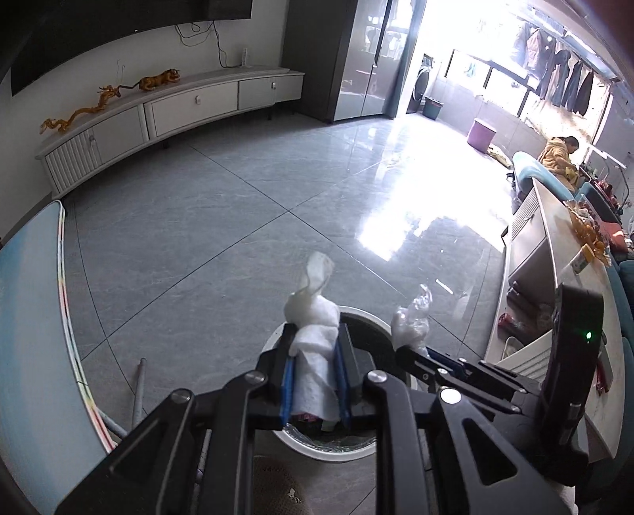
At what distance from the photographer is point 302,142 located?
137.1cm

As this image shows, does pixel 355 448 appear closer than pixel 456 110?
Yes

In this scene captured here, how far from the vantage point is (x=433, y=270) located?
34.49 inches

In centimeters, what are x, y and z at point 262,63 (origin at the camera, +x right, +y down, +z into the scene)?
(-40.6, -161.9, 139.8)

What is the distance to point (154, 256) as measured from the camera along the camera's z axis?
2.353ft

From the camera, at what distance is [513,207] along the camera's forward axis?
1.471 metres

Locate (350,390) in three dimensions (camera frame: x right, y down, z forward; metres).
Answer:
(0.012, 0.041, 0.073)

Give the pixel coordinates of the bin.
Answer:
(274,337)

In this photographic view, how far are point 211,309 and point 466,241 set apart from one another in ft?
3.795

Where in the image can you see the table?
[28, 317]

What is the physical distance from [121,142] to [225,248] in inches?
35.97

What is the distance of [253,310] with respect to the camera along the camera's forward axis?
667 mm

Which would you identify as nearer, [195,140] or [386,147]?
[195,140]

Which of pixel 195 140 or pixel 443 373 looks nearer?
pixel 443 373

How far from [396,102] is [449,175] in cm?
115.8

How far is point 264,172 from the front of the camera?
109.9cm

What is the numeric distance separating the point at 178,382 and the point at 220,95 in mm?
1492

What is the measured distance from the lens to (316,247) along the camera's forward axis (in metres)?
0.852

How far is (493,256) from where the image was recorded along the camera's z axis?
1.010 meters
